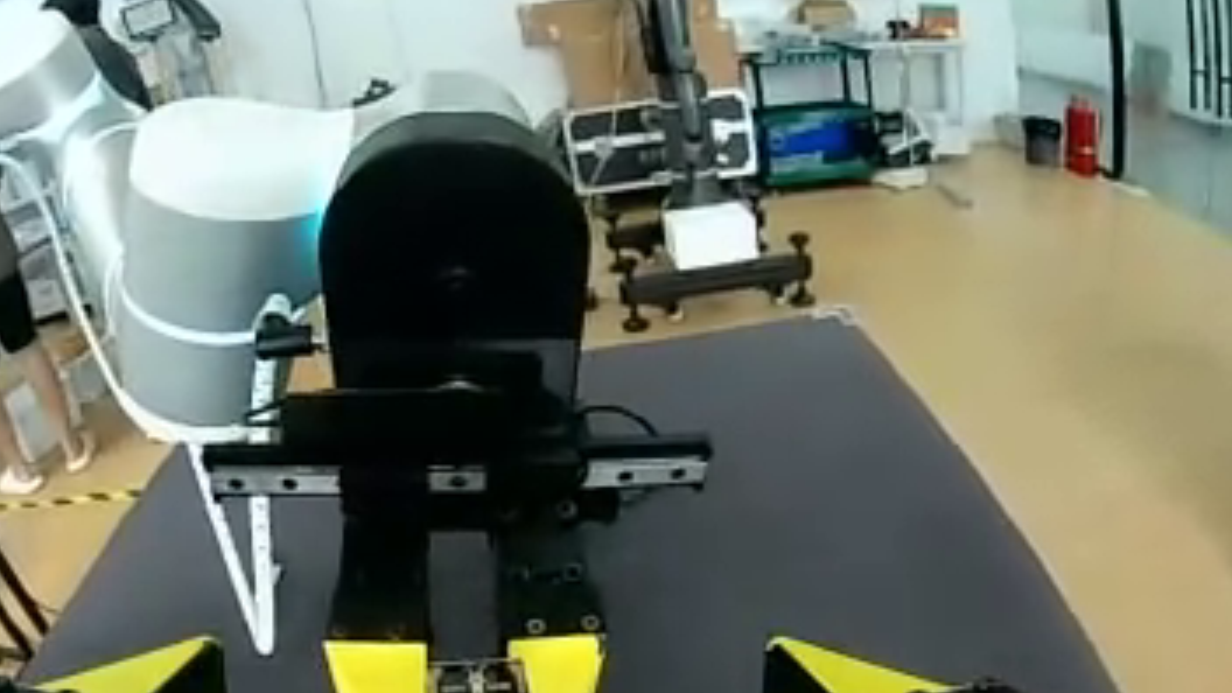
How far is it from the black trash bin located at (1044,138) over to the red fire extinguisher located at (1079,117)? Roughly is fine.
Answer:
26 centimeters
